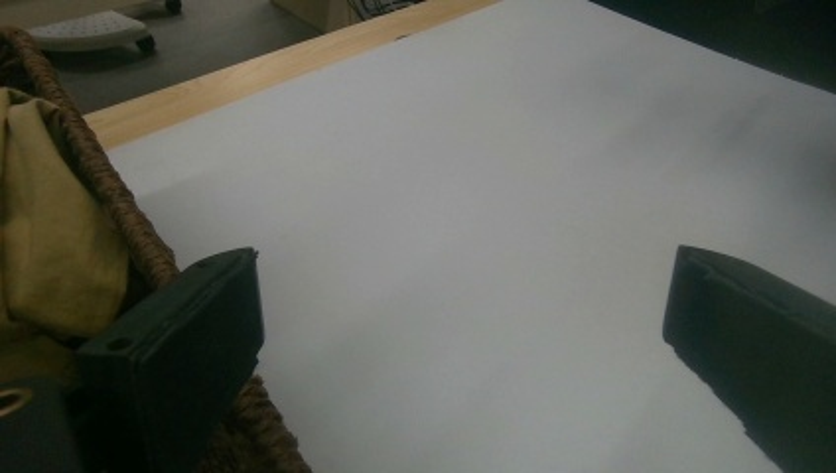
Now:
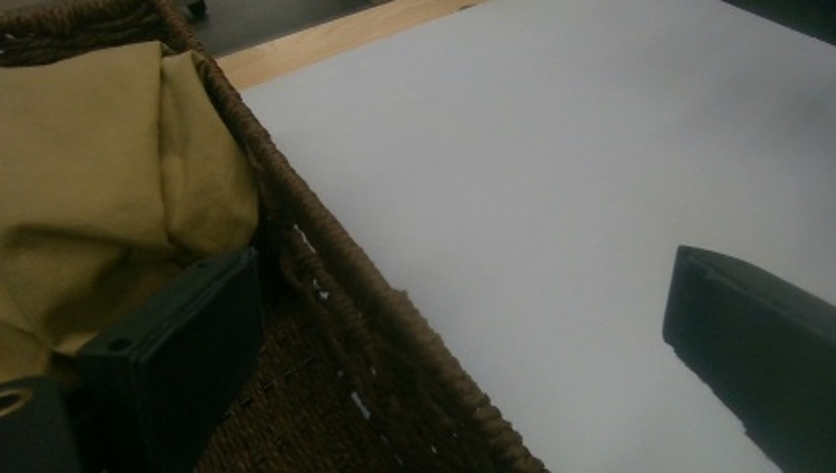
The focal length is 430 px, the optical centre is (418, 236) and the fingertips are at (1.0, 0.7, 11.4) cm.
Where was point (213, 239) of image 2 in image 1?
[71, 312]
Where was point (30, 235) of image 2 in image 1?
out of view
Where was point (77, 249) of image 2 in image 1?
out of view
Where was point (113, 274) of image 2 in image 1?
out of view
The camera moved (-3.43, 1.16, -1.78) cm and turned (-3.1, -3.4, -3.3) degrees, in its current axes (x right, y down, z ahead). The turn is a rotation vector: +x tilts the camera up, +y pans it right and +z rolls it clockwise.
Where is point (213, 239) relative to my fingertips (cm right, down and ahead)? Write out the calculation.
In image 1: (71, 312)
Lens distortion: small
Corrected for the turn = (71, 312) rotated by (3.1, 3.4, 3.3) degrees = (110, 267)
Parallax in x = 110 − 213 = -103 px
Pixels from centre = 110 − 418 = -308 px
Depth = (focal length × move right − pixels from centre × move ahead) / parallax = (430 × (-3.43) − (-308) × (-1.78)) / (-103) = (-1474.9 − 548.24) / (-103) = -2023.14 / (-103) = 19.6 cm
Right of the camera = (x − centre x) × depth / focal length = (213 − 418) × 19.6 / 430 = -9.3 cm
Down from the camera = (y − centre y) × depth / focal length = (239 − 236) × 19.6 / 430 = 0.1 cm
Offset = (right, down, depth) − fingertips = (-9.3, 0.1, 19.6) − (1.0, 0.7, 11.4) = (-10.3, -0.6, 8.2) cm
If I closed now, would that point be between the fingertips? no
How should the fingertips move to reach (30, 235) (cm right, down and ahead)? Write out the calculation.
In image 1: out of view, so can't triangulate
Depth ≈ 16.3 cm
Right of the camera ≈ -14.9 cm
Down from the camera ≈ 0.0 cm
Offset = (right, down, depth) − fingertips = (-14.9, 0.0, 16.3) − (1.0, 0.7, 11.4) = (-15.9, -0.7, 4.9) cm
If I closed now, would that point be between the fingertips? no
